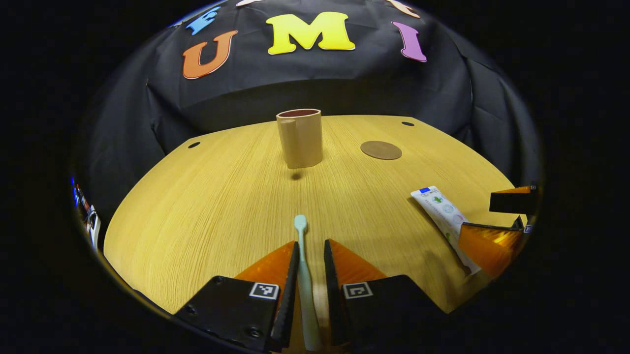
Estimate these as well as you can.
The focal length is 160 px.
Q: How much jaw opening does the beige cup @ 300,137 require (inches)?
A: 2.5 in
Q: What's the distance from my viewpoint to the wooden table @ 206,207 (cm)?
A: 18.0 cm
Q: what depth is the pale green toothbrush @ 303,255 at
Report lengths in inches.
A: 4.9 in
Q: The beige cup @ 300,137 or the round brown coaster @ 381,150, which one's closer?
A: the beige cup
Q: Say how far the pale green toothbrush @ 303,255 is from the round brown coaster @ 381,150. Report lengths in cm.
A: 25.8 cm
